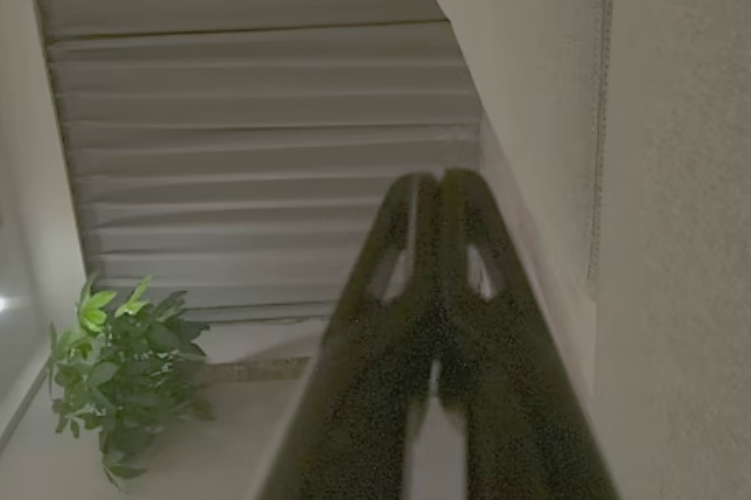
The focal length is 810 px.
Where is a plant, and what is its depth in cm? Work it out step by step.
Location: (124, 357)
Edges: (125, 299), (135, 475)
Size in pixels = sqrt((135 - 125)**2 + (475 - 299)**2) = 176 px
Physical size ~ 73.4 cm
Distance = focal length * physical size / size in pixels = 810 * 73.4 / 176 = 337.8 cm
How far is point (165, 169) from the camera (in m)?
4.029
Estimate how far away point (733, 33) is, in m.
0.247
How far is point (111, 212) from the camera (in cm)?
408.6
